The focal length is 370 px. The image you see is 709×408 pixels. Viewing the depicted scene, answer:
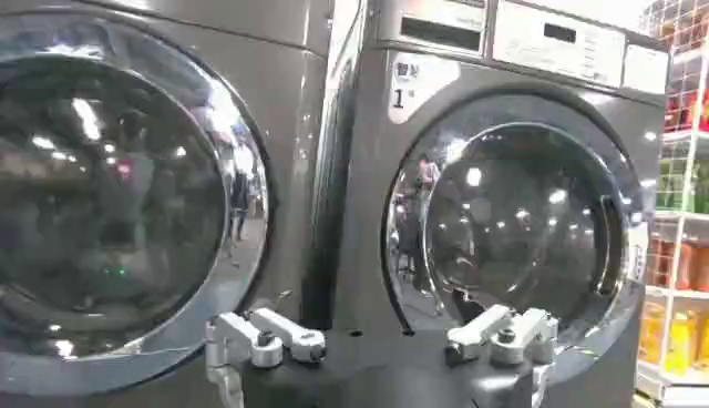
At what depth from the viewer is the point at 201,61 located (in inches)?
23.10

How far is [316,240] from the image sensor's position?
0.70 metres

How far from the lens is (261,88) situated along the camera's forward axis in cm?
61.3

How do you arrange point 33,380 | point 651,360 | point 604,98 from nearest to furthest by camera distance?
1. point 33,380
2. point 604,98
3. point 651,360

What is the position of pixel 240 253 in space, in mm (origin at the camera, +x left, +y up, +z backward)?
(192, -68, -597)

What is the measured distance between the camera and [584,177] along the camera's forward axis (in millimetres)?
742

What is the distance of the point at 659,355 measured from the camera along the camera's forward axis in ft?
4.90

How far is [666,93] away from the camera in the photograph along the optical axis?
756mm

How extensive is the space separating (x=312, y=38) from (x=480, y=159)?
1.231 feet

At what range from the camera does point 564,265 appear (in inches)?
30.61

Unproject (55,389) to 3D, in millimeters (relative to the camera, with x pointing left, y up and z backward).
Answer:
(446, -262, -535)

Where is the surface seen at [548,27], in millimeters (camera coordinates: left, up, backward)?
(-359, 347, -687)

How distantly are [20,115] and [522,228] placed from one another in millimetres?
906

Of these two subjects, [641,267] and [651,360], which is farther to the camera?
[651,360]

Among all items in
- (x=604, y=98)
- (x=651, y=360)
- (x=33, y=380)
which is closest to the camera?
(x=33, y=380)

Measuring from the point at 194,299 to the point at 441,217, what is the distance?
1.481ft

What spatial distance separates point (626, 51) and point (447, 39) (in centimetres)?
38.3

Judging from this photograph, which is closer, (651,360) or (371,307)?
(371,307)

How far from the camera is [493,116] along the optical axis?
0.67 meters

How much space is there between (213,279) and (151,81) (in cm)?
32.3

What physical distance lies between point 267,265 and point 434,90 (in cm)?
42.5

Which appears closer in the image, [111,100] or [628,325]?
[111,100]

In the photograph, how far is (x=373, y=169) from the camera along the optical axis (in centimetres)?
64.2
